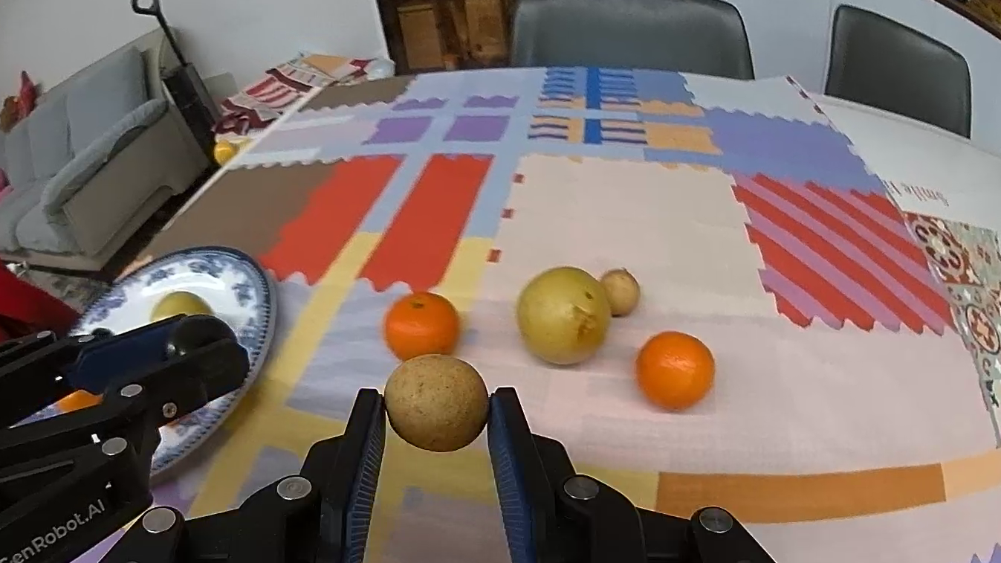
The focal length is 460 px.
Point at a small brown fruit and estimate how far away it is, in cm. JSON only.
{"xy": [435, 396], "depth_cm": 11.0}
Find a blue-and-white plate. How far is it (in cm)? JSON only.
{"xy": [236, 288], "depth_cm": 31.8}
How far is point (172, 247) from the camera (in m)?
0.398
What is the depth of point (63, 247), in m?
1.424
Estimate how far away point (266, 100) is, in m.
1.356
